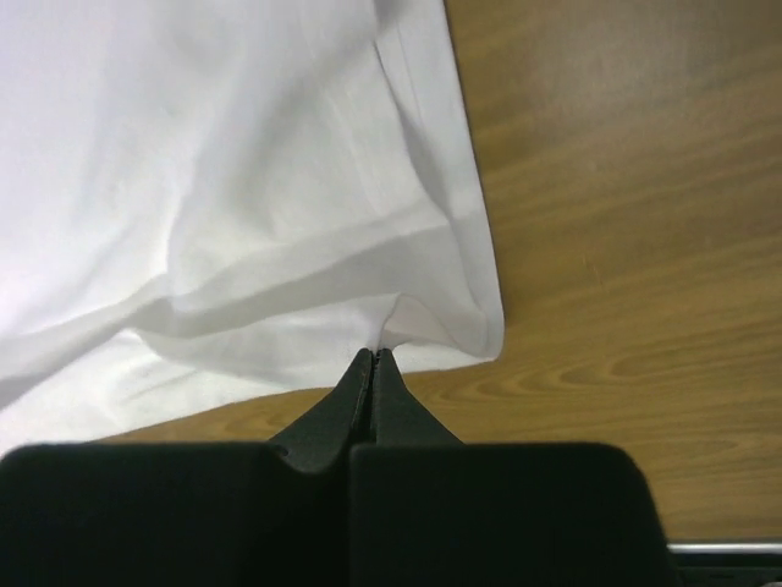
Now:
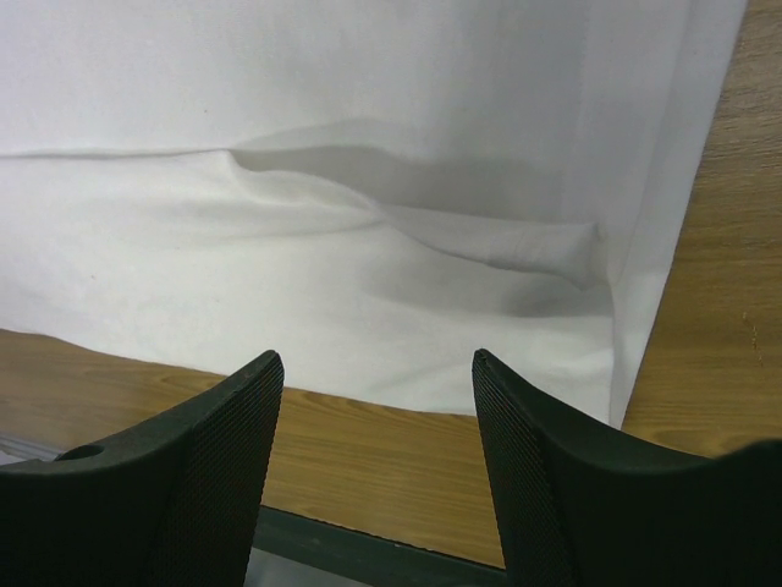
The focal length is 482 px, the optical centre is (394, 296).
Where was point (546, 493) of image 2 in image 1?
on the gripper
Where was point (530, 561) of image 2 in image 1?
on the gripper
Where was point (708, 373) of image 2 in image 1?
[577, 314]
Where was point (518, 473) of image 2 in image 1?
on the gripper
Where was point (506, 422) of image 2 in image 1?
on the gripper
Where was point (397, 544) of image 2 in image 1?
hidden
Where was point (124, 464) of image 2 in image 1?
on the gripper
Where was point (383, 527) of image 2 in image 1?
hidden
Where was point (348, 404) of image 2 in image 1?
hidden
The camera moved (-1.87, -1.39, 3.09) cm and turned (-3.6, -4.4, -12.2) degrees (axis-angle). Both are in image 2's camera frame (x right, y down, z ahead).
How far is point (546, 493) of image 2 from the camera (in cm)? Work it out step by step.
Same point in image 1: it moves with the camera, so can't triangulate
Estimated depth ≈ 7.8 cm
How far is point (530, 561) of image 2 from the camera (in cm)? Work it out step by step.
Same point in image 1: it moves with the camera, so can't triangulate
Estimated depth ≈ 8.8 cm
